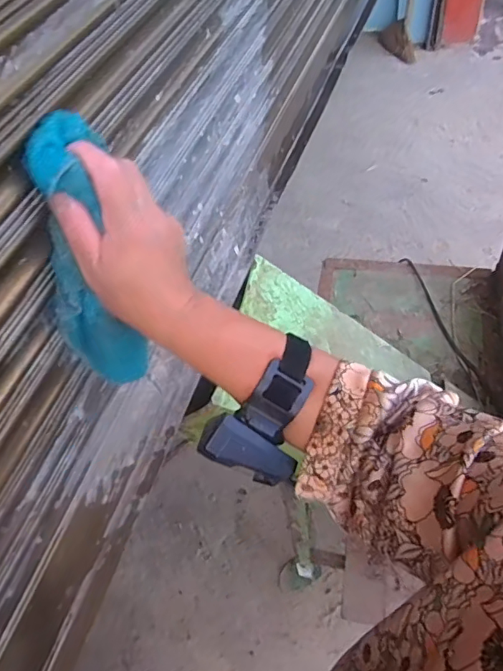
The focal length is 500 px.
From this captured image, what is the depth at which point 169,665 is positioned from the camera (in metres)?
1.211

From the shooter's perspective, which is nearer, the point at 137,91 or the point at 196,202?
the point at 137,91

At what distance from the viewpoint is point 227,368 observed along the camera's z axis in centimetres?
36.0

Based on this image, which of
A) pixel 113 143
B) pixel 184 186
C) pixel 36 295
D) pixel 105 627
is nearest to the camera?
pixel 36 295

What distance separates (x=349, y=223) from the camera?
2.156 metres

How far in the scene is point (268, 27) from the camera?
641 mm

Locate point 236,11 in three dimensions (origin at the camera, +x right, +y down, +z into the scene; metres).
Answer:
(-0.016, -0.347, 0.531)

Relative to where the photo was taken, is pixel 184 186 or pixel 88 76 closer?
pixel 88 76

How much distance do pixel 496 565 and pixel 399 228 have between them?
2.038 m

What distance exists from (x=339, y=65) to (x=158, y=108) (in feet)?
2.306

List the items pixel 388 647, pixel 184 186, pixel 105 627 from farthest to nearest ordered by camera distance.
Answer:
pixel 105 627 → pixel 184 186 → pixel 388 647

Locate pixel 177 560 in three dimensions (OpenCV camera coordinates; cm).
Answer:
(-19.9, 61.2, 135.7)

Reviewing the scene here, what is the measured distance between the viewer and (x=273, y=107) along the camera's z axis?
73.8 cm

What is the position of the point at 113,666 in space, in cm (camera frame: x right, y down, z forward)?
(-33.4, 80.2, 121.5)

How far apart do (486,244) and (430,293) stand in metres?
1.193

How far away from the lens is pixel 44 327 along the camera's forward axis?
1.157 feet

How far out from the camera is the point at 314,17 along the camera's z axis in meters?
0.862

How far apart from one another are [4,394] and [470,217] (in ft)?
7.087

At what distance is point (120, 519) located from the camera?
496 millimetres

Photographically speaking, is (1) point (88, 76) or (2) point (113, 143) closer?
(1) point (88, 76)

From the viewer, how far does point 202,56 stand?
0.482 meters

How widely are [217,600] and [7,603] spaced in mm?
1029

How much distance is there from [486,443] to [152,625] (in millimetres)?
1269
